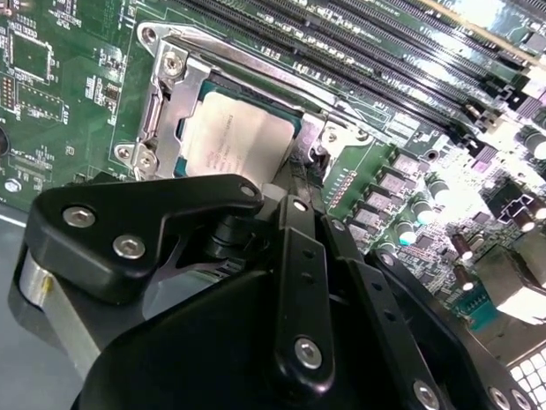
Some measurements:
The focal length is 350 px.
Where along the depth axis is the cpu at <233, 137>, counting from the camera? I'd estimate 14.6 cm.
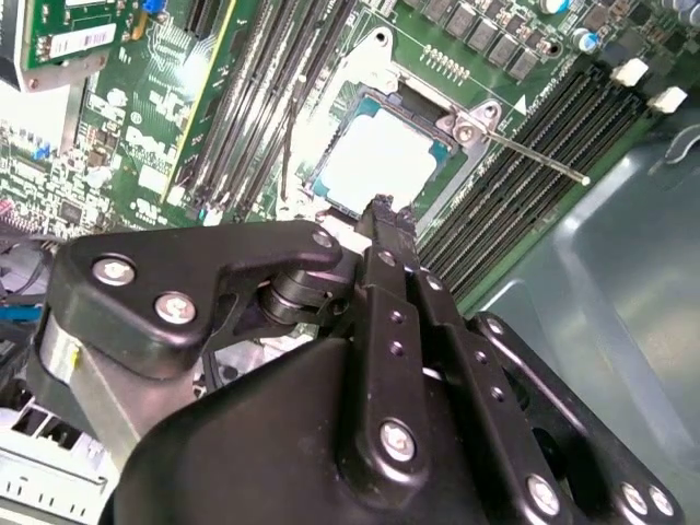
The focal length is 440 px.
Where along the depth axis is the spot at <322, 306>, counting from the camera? I'd estimate 11.3 cm.
